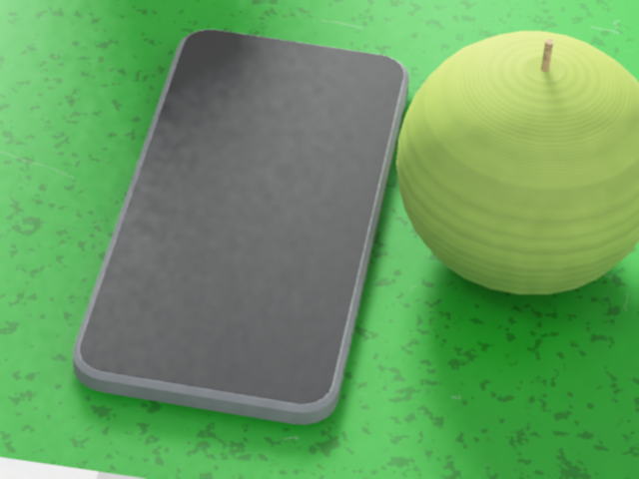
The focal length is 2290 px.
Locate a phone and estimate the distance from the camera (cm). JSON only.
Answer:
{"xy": [247, 230], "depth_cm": 68.5}

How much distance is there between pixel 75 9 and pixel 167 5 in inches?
1.21

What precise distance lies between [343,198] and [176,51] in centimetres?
8.7

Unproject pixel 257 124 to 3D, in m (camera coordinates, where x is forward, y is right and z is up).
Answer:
(0.719, -0.020, 0.036)

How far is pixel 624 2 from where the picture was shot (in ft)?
2.577

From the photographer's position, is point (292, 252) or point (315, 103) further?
point (315, 103)

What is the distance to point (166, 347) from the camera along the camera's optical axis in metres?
0.649

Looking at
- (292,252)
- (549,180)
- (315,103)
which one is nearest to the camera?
(549,180)

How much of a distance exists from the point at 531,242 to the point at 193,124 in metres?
0.131

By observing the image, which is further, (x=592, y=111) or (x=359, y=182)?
(x=359, y=182)

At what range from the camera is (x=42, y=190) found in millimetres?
705

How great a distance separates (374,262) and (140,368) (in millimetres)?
86

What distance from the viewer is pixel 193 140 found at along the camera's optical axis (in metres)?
0.712

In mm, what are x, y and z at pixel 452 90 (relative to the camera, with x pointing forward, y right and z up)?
(649, 38, 42)

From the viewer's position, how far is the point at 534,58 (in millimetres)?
649

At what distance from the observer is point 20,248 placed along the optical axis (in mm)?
686

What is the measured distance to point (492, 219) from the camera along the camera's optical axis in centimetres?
63.9

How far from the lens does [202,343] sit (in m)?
0.651
